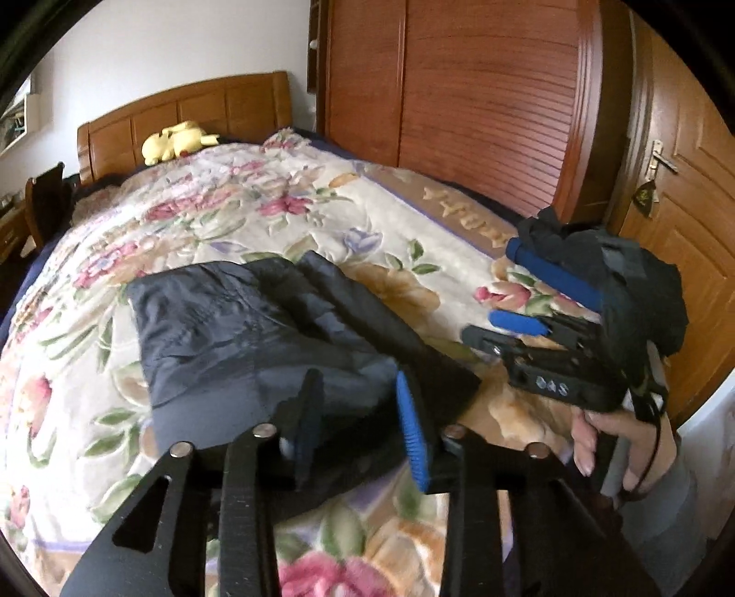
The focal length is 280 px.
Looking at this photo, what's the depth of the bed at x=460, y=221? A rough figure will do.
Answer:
The z-distance from the camera to the bed at x=460, y=221 is 535 mm.
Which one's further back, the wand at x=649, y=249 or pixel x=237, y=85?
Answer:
I can't spot any wand.
